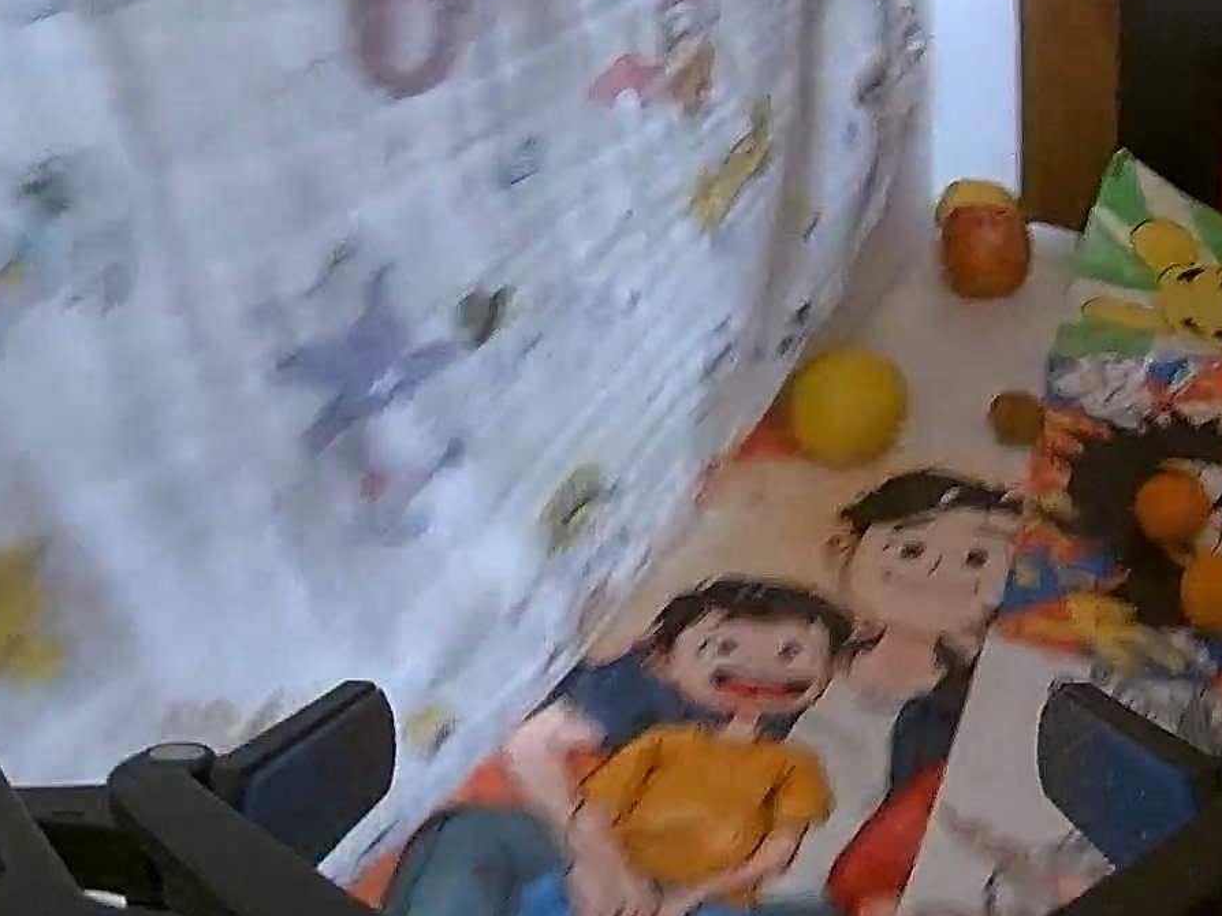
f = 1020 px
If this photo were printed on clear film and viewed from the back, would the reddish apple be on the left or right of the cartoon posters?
left
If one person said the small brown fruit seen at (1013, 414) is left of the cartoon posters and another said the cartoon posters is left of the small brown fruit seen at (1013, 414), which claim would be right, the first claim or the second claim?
the second claim
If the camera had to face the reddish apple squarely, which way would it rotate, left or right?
right
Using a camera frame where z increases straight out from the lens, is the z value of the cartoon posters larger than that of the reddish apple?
no
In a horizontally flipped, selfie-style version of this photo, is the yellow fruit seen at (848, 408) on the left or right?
left
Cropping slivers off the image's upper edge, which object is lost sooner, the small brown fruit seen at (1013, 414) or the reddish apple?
the reddish apple
